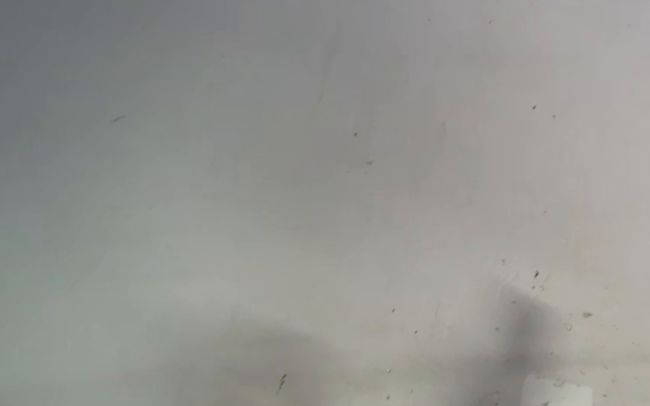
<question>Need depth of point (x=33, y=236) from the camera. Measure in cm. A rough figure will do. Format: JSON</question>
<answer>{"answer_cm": 22}</answer>
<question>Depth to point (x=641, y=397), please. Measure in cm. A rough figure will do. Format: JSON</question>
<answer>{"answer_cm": 23}</answer>
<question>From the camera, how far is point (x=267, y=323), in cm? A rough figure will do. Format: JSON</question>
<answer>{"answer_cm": 22}</answer>
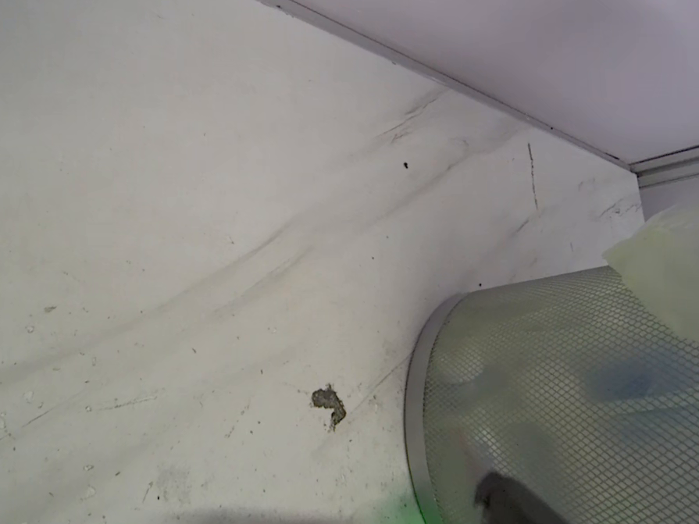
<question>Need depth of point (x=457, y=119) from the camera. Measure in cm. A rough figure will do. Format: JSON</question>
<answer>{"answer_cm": 54}</answer>
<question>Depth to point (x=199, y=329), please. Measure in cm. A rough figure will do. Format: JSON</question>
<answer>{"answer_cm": 31}</answer>
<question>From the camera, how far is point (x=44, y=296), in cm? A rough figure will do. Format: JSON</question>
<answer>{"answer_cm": 24}</answer>
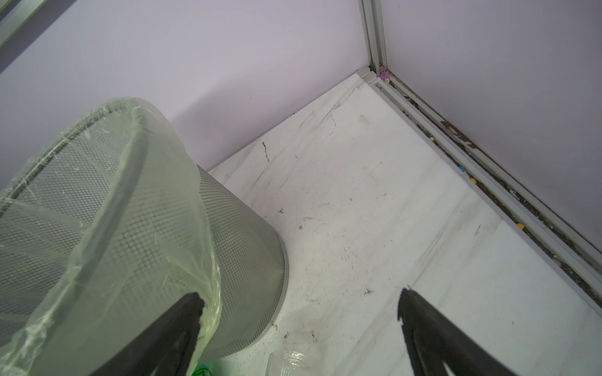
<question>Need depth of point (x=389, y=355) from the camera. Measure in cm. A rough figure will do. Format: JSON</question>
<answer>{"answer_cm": 26}</answer>
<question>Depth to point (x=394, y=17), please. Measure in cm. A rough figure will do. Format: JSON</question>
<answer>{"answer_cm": 40}</answer>
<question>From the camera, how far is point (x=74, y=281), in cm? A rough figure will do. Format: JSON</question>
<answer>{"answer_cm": 11}</answer>
